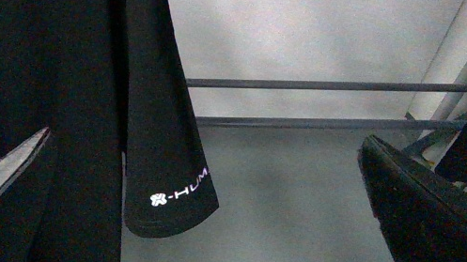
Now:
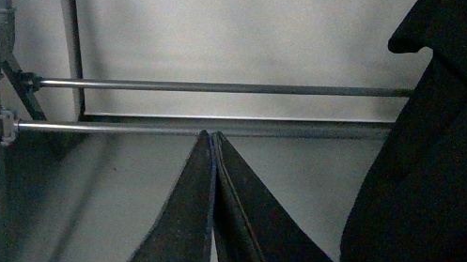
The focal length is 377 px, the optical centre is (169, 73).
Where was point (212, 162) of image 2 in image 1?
on the gripper
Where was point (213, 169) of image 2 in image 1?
on the gripper
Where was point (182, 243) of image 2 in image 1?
on the gripper
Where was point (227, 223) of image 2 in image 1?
on the gripper
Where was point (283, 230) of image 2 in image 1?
on the gripper
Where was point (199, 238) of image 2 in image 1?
on the gripper
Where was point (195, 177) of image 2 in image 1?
on the gripper
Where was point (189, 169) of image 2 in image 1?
on the gripper
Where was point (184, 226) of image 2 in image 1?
on the gripper
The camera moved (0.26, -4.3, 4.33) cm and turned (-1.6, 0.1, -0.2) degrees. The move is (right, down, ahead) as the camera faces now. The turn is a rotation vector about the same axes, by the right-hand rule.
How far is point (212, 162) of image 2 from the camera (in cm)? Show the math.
Same point in image 1: it moves with the camera, so can't triangulate
Depth ≈ 8.5 cm
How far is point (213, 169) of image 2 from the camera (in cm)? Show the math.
Same point in image 1: it moves with the camera, so can't triangulate
Depth ≈ 8.3 cm
